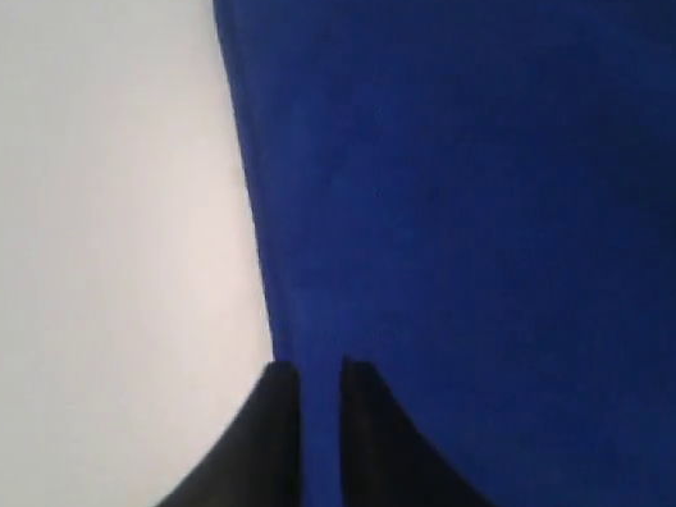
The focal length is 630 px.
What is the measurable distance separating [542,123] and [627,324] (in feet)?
0.210

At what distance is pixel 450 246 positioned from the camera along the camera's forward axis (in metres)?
0.196

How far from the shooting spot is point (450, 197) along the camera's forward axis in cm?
19.5

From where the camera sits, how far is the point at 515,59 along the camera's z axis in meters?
0.187

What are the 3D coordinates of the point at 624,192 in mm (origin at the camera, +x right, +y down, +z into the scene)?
(83, -18, 188)

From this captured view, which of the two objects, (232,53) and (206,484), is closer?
(206,484)

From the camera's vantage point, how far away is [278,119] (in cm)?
19.9

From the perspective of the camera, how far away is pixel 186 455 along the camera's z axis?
0.212m

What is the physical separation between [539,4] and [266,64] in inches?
3.23

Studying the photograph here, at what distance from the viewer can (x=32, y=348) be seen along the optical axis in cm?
21.7

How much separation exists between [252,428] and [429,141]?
12.5 centimetres

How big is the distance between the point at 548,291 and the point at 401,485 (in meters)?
0.130

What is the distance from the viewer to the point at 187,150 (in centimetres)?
20.3

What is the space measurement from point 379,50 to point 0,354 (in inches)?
6.51

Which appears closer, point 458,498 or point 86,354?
point 458,498

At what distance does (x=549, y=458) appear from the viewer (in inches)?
7.75

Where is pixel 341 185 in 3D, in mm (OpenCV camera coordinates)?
(1, -22, 198)

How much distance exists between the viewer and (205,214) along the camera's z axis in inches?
8.03

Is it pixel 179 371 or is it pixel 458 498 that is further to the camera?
pixel 179 371

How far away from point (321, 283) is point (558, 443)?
8.6 cm

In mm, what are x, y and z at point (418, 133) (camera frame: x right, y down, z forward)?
(24, -37, 194)
